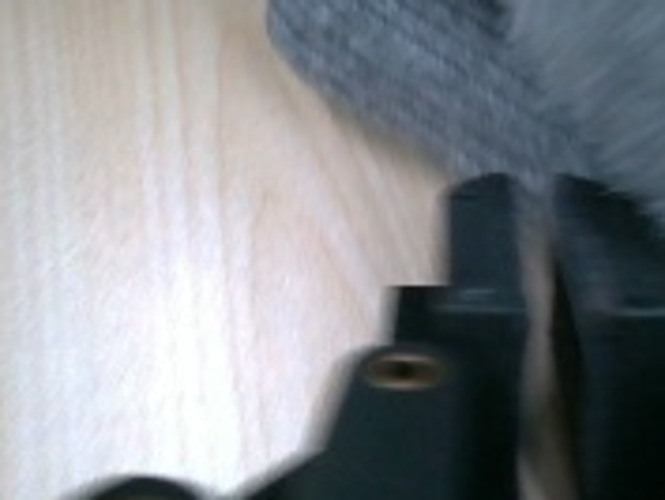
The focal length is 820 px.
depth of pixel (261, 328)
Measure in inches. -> 5.4 inches
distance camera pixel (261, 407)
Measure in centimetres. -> 13.1 centimetres
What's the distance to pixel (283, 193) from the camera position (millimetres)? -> 147 millimetres
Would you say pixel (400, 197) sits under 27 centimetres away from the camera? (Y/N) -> Y
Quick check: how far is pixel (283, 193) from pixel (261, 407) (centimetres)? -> 3.8 centimetres
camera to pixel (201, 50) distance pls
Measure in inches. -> 6.5 inches
